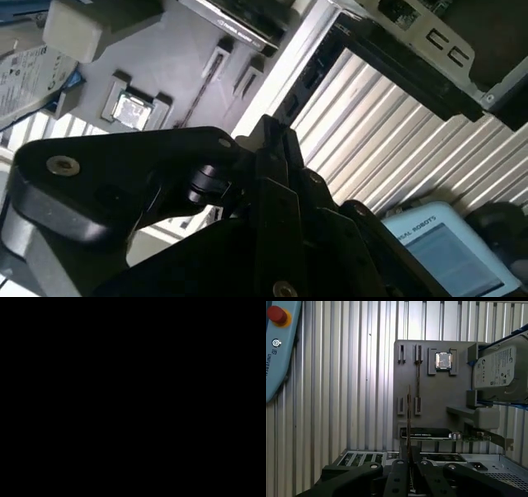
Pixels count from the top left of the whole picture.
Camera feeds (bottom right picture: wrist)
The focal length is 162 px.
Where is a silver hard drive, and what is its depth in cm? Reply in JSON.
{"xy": [497, 368], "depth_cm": 26.8}
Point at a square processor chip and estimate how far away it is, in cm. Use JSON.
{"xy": [444, 360], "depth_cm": 33.5}
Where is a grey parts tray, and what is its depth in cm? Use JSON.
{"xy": [429, 394], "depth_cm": 35.0}
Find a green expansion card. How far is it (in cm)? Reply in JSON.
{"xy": [429, 433], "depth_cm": 28.2}
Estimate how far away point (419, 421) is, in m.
0.351
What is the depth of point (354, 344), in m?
0.347
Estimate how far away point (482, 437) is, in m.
0.285
